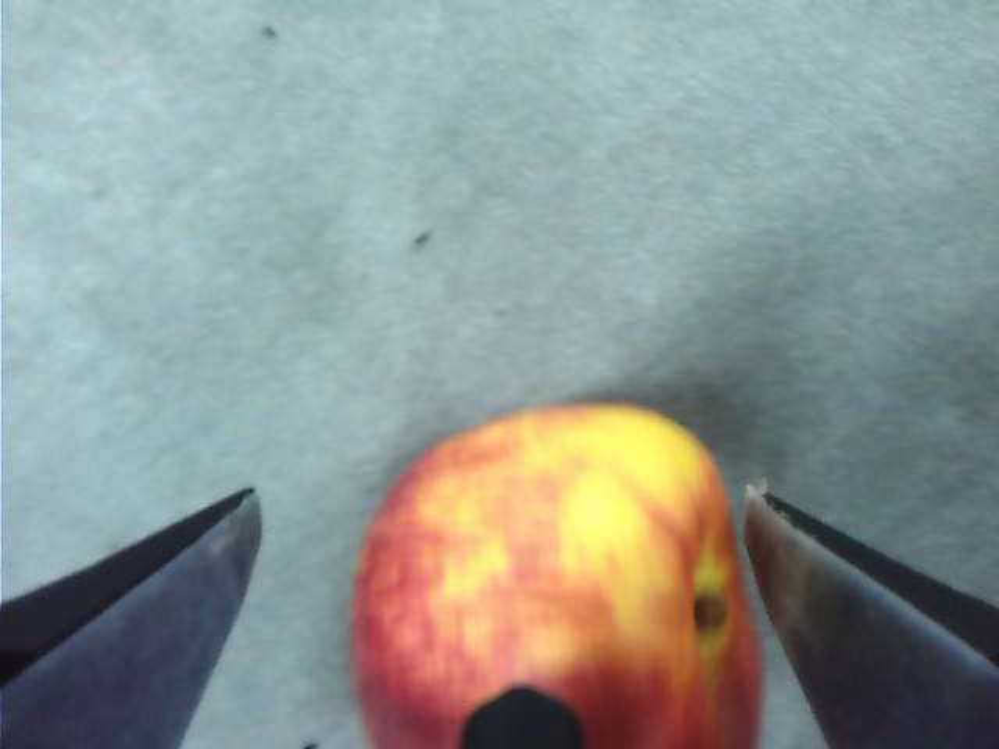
Check the distance from my fingertips to the apple near column 564, row 579.
a. 3.8 cm b. 8.0 cm c. 0.9 cm d. 1.8 cm
Answer: a. 3.8 cm
